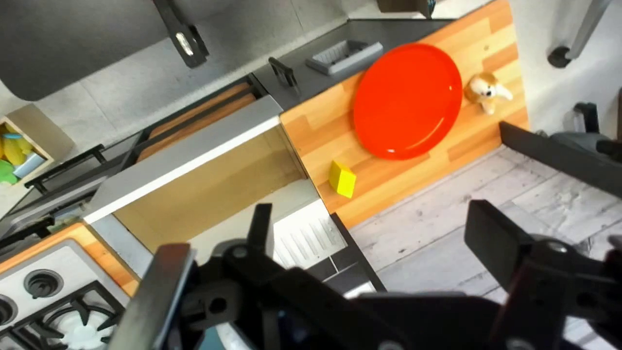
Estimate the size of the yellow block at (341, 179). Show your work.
Actual span ≈ 4.4 cm
Opposite edges: (336, 192), (347, 166)
Apparent span = √((347 − 336)² + (192 − 166)²) = 28 px
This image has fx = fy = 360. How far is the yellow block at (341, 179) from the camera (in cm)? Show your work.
Distance from the camera = focal length × actual span ÷ apparent span = 360 × 4.4 ÷ 28 = 56.6 cm
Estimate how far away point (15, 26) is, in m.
0.31
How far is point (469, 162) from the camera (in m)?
0.65
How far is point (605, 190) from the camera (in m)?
0.49
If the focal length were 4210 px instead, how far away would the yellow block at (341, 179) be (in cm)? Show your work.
Distance from the camera = focal length × actual span ÷ apparent span = 4210 × 4.4 ÷ 28 = 661.6 cm
